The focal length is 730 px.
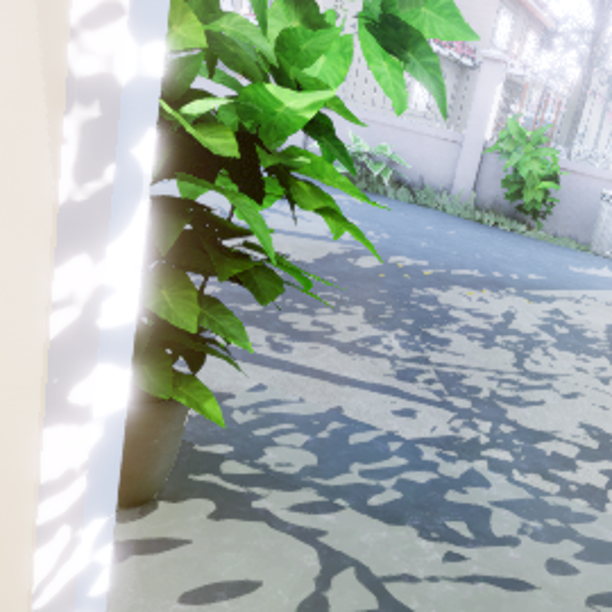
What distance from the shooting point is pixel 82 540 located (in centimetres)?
126

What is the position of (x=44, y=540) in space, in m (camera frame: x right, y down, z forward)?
(-0.39, 0.36, 1.17)

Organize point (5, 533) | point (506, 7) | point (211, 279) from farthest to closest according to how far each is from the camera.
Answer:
point (506, 7)
point (211, 279)
point (5, 533)

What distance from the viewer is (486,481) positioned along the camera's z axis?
9.58 feet

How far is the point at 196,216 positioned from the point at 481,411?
257 cm

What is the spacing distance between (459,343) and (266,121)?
3.51 m

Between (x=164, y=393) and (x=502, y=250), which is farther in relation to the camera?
(x=502, y=250)

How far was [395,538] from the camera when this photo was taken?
209cm

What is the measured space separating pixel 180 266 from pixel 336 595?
92 centimetres

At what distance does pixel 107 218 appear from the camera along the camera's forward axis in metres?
1.09

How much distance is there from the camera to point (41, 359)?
1.07m

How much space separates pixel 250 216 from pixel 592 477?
8.44 feet

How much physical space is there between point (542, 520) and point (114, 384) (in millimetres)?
2041

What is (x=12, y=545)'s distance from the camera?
118 centimetres

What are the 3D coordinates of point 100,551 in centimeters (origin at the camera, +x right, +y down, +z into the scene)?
(-35, 43, 132)

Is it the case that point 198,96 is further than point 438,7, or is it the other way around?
point 438,7

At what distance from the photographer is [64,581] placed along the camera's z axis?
4.07 feet

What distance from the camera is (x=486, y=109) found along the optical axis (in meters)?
11.7

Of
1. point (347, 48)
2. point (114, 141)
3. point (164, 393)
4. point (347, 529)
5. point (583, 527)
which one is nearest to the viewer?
point (114, 141)

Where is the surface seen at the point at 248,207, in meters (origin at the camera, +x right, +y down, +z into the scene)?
(-0.12, -0.22, 1.72)

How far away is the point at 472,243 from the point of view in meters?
9.35

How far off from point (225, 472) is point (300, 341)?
235cm

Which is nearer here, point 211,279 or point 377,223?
point 211,279
